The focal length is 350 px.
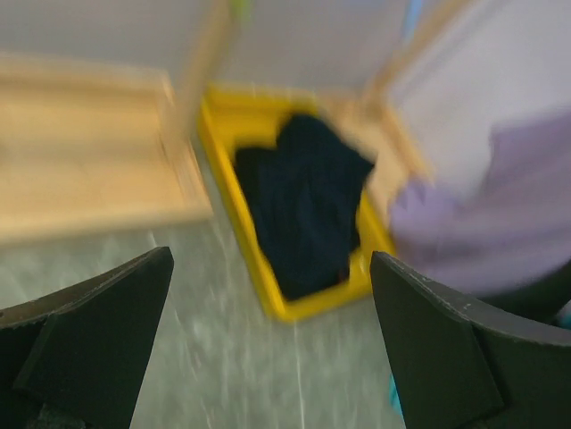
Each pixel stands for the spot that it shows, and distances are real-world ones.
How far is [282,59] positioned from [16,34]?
411 mm

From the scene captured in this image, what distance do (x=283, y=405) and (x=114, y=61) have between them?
55.3 centimetres

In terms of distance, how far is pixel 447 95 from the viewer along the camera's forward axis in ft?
2.50

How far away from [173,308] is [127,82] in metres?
0.33

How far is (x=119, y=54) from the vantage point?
1.727 ft

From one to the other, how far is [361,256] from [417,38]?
41.6 cm

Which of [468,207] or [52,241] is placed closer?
[52,241]

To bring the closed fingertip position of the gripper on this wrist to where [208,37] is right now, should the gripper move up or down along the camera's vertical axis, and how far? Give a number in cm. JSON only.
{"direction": "up", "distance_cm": 20.1}

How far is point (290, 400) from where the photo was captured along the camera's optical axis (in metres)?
0.45

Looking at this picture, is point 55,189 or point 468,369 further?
point 55,189

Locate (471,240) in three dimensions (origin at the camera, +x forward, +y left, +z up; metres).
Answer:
(0.467, -0.252, -0.032)

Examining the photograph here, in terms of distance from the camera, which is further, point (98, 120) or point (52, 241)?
point (98, 120)

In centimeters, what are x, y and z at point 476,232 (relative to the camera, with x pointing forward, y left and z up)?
(47.0, -26.1, -2.2)

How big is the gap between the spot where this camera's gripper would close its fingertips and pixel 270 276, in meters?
0.31

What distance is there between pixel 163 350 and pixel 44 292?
0.14 m

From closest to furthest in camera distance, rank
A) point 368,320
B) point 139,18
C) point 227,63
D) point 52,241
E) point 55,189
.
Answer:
point 52,241 → point 55,189 → point 139,18 → point 368,320 → point 227,63

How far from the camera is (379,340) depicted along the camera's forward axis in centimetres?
56.7

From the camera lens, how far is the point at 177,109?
44.9 cm

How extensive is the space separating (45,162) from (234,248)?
269 mm

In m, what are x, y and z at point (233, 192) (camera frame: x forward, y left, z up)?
(0.492, 0.072, 0.034)

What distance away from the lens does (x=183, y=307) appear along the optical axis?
441 mm

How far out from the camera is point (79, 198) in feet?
1.43

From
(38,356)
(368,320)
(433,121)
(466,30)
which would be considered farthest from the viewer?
(433,121)

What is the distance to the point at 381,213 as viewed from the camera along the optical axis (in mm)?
650

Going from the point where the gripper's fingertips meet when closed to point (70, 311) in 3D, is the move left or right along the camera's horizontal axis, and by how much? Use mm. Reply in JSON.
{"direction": "left", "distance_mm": 44}

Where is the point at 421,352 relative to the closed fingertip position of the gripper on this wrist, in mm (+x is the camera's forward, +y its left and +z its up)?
(-53, -44, -20)

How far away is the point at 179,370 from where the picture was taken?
405 mm
